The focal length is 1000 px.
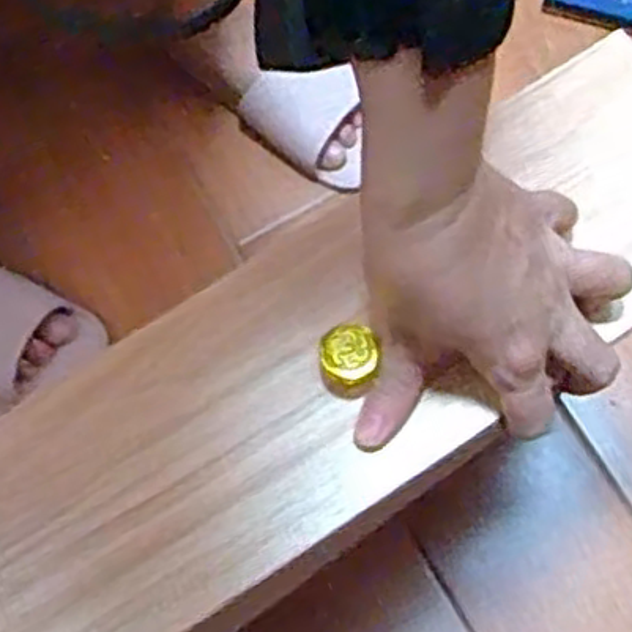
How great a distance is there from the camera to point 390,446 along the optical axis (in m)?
0.402

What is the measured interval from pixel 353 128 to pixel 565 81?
39.9 centimetres

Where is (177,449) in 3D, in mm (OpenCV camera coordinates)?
(-58, 56, 415)

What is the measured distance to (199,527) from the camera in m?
0.399

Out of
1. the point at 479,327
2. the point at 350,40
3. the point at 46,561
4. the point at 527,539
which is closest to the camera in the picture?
the point at 350,40

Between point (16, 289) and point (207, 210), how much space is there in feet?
0.560

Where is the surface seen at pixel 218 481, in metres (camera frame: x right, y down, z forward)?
(-0.040, 0.067, 0.405)

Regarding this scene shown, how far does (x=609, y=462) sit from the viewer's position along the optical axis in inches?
30.25

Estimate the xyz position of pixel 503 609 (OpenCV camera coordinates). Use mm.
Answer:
(138, 216, 733)

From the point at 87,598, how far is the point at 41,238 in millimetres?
486

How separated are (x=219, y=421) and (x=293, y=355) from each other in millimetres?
41

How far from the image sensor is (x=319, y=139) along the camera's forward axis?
2.718 feet

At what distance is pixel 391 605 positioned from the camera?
0.737 metres

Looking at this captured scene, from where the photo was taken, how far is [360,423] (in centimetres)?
40.4

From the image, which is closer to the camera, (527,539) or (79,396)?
(79,396)

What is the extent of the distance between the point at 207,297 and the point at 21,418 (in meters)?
0.094

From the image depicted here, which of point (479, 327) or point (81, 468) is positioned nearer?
point (479, 327)

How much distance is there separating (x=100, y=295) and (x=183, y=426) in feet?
1.396

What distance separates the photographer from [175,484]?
40.8 centimetres

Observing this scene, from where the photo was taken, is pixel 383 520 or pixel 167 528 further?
pixel 383 520

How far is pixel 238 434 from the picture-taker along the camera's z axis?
0.412 m

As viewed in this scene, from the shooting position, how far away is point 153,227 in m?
0.846

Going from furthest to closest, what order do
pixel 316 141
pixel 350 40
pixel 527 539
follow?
pixel 316 141
pixel 527 539
pixel 350 40
